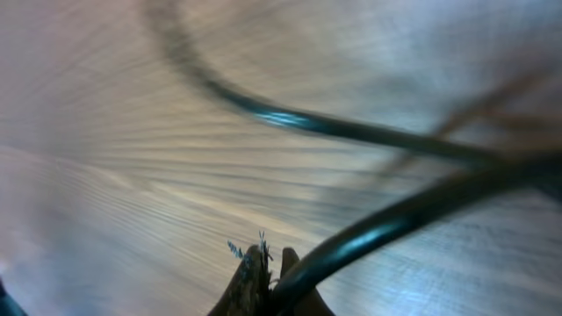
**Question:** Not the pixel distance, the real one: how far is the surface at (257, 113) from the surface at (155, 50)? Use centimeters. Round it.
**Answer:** It comes to 8 centimeters.

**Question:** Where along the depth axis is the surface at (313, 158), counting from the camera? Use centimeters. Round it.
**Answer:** Roughly 13 centimeters from the viewpoint.

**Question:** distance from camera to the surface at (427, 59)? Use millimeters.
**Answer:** Estimated at 99 millimeters.

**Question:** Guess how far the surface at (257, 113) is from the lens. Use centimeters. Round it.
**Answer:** Depth: 14 centimeters.

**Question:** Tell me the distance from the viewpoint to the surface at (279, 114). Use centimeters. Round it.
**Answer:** Depth: 14 centimeters.

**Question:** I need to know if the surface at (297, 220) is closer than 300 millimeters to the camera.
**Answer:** yes

